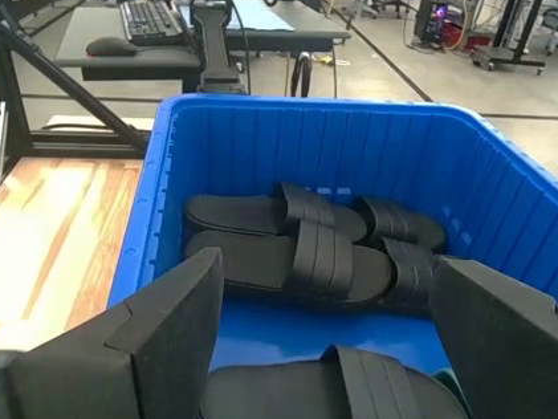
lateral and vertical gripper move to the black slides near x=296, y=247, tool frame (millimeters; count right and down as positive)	5, 203
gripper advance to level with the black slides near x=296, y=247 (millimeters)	385
